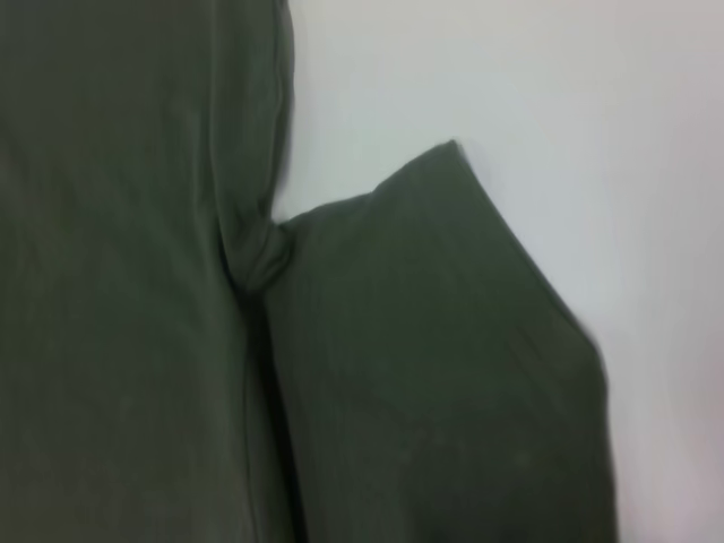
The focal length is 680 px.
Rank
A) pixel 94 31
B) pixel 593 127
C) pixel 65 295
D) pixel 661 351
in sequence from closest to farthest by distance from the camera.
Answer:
pixel 661 351, pixel 593 127, pixel 65 295, pixel 94 31

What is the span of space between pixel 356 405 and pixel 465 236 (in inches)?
2.85

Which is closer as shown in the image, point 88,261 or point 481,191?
point 481,191

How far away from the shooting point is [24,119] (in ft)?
1.159

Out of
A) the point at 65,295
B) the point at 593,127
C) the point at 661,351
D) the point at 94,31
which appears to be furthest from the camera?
the point at 94,31

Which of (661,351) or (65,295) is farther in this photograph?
(65,295)

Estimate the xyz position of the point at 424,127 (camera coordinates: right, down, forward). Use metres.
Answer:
(0.022, -0.058, 0.271)

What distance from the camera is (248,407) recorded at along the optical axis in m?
0.251

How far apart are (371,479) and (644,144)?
0.482 ft

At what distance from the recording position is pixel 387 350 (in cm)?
24.8

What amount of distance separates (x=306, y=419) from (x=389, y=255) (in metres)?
0.068

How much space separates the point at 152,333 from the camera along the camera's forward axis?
0.278 metres

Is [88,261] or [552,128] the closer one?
[552,128]

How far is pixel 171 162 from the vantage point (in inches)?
12.02

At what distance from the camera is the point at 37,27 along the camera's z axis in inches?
14.72

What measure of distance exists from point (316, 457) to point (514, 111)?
146mm

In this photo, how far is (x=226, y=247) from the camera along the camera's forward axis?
0.275m

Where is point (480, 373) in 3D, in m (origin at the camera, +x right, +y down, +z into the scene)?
(0.038, 0.034, 0.232)

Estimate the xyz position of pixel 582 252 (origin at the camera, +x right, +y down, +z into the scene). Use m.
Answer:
(0.072, -0.007, 0.233)

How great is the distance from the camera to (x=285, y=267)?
0.887 feet

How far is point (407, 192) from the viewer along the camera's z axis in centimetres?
26.4

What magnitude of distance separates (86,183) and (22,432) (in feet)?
0.374

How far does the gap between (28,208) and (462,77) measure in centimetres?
21.3
